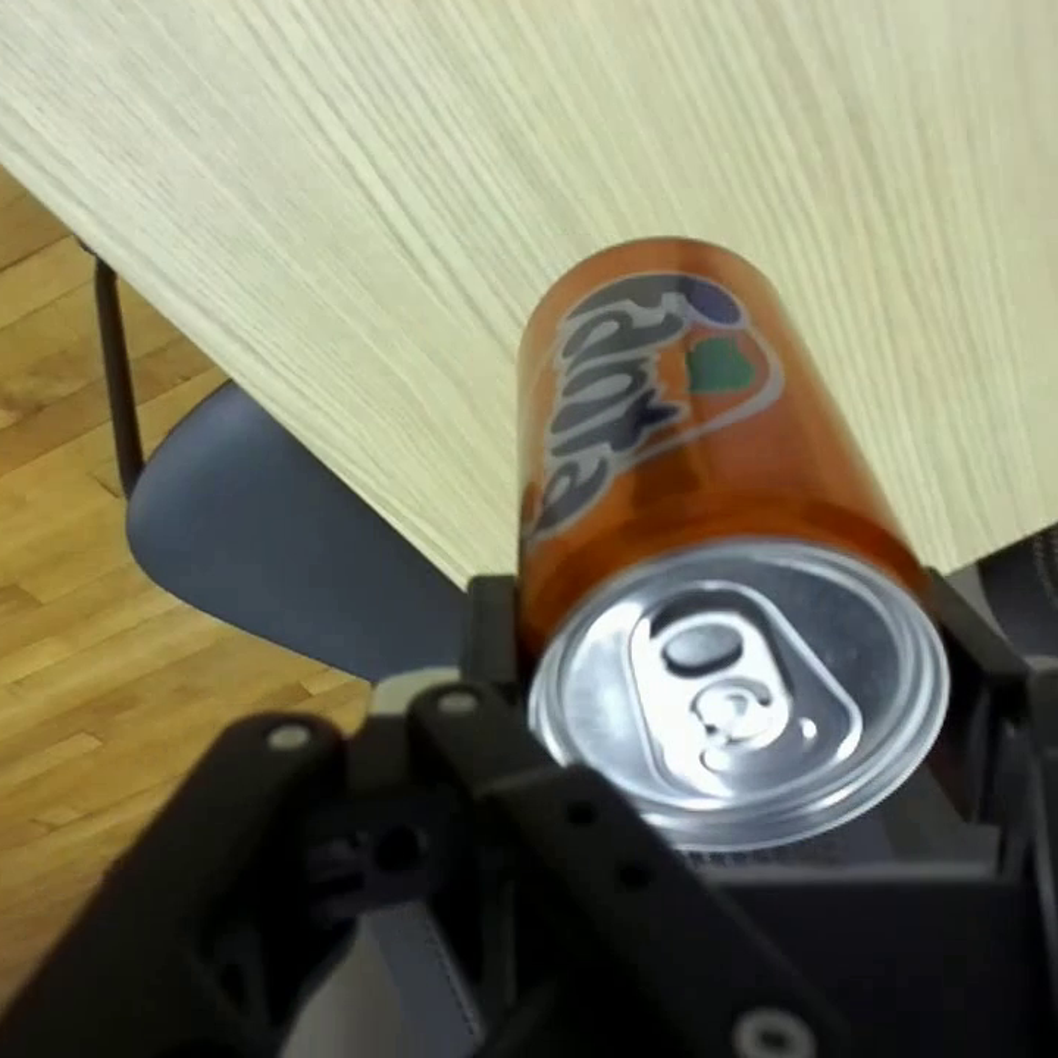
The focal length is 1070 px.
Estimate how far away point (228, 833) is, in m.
0.100
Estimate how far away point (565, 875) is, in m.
0.085
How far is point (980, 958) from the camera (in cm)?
8.5
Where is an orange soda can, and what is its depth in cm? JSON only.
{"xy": [728, 634], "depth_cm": 13.8}
